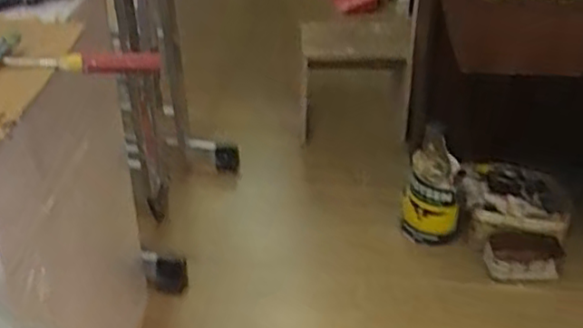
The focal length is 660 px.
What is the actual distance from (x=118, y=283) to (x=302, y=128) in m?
1.005

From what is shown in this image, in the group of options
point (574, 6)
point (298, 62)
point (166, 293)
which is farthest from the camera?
point (298, 62)

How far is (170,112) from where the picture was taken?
1918 millimetres

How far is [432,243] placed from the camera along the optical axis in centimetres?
168.2

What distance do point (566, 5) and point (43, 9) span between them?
0.884m

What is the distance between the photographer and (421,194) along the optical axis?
1.697 metres

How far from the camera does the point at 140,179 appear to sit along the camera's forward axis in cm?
172.4

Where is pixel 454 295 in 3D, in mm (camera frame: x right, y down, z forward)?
(383, 310, 1580)

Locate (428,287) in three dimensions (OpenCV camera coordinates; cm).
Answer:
(32.5, 29.4, 159.7)

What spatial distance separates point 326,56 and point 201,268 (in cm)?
73.9

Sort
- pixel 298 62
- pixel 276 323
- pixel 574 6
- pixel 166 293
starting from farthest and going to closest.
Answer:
pixel 298 62 → pixel 276 323 → pixel 166 293 → pixel 574 6

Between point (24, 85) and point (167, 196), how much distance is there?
1132mm

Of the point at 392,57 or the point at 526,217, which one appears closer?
the point at 526,217

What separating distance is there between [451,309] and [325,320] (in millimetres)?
393

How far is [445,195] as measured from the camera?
163.8cm

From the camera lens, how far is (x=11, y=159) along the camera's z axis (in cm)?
82.1

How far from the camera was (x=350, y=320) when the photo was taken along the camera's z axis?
1759mm

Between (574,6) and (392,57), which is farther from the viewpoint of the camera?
(392,57)

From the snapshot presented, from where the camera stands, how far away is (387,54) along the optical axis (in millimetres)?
2264

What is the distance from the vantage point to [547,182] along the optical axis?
1929 mm

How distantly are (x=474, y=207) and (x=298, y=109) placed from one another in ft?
2.310

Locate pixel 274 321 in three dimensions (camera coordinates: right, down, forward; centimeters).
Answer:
(-5.1, 46.0, 194.8)

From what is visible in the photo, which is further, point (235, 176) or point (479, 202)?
point (235, 176)
